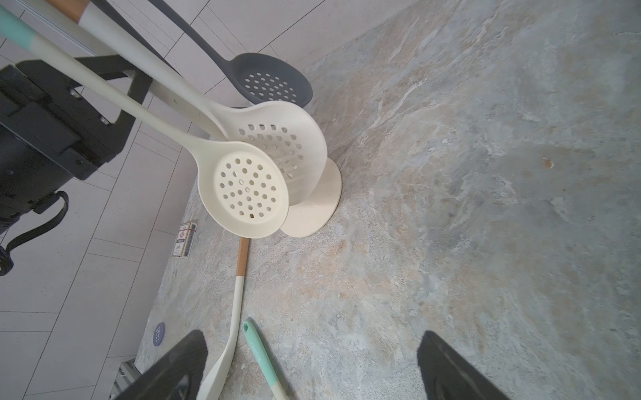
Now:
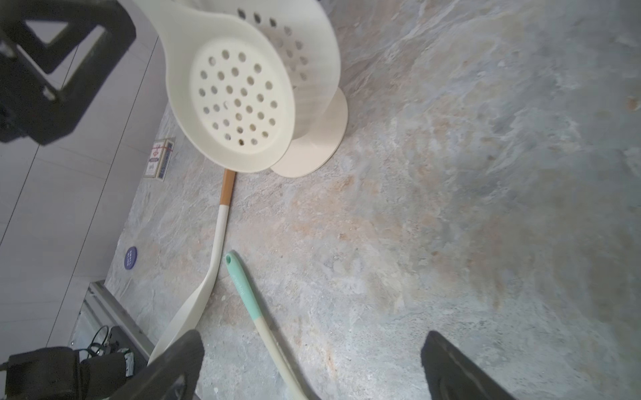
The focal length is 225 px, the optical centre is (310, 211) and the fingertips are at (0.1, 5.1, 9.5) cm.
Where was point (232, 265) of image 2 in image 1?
[249, 332]
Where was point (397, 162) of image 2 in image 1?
[378, 225]
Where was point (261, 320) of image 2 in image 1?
[277, 386]
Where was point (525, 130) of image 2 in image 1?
[473, 190]
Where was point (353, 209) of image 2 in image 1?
[348, 269]
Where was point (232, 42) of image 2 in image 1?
[241, 154]
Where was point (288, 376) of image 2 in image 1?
out of view
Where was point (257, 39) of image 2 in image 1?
[257, 151]
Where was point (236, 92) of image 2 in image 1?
[246, 183]
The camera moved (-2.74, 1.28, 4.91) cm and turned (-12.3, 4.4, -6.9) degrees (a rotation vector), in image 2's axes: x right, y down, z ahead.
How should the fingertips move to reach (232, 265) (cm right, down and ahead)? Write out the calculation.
Same point in image 1: (249, 332)
Lens distortion: small
With the camera's turn undone = (249, 332) rotated by (12.3, -4.4, 6.9) degrees = (225, 269)
Shift in x = 225 - 232 = -7 px, too small to triangulate
Depth ≈ 32.8 cm
Right of the camera ≈ -11.3 cm
Down from the camera ≈ 7.4 cm
Offset = (right, down, depth) - fingertips = (-11.3, 7.4, 32.8) - (0.1, 5.1, 9.5) = (-11.4, 2.3, 23.3) cm
Between the fingers? no
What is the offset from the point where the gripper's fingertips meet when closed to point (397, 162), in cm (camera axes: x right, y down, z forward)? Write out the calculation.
Same point in image 1: (378, 225)
Lens distortion: small
With the camera's turn undone = (378, 225) rotated by (12.3, -4.4, 6.9) degrees = (361, 184)
Shift in x = 361 - 397 = -36 px
Pixels from centre = 361 - 310 = 51 px
Depth = (focal length · move right - pixels from centre · move ahead) / shift = (225 · (-2.74) - 51 · 4.91) / (-36) = (-616.5 - 250.41) / (-36) = -866.91 / (-36) = 24.1 cm
Right of the camera ≈ 9.3 cm
Down from the camera ≈ -4.9 cm
Offset = (right, down, depth) - fingertips = (9.3, -4.9, 24.1) - (0.1, 5.1, 9.5) = (9.2, -10.0, 14.6) cm
Between the fingers? no
